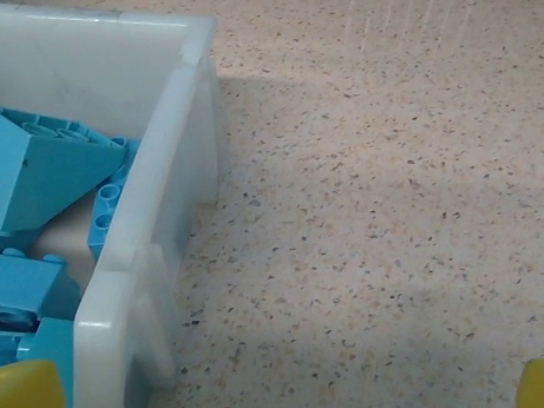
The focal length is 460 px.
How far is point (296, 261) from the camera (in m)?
0.21
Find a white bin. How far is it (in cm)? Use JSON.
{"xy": [131, 74], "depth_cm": 20.3}
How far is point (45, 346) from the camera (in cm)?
13.9
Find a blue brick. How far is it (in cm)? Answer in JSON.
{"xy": [28, 163], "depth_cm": 16.5}
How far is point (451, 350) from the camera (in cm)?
18.3
